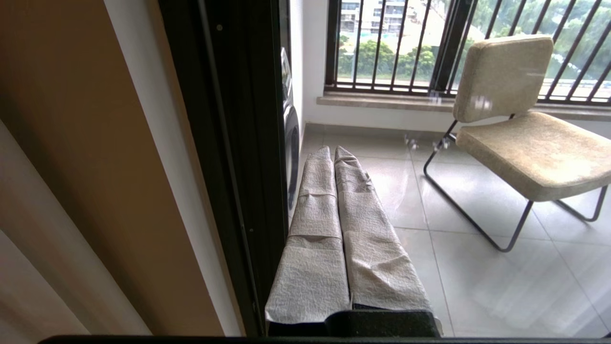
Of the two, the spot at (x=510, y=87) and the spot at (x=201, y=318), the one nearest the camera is the spot at (x=201, y=318).
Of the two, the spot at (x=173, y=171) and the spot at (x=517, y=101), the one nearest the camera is the spot at (x=173, y=171).
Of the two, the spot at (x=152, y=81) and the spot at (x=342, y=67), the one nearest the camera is the spot at (x=152, y=81).
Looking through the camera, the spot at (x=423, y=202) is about 1.70 metres away.
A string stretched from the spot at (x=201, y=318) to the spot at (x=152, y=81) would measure 0.47 metres.
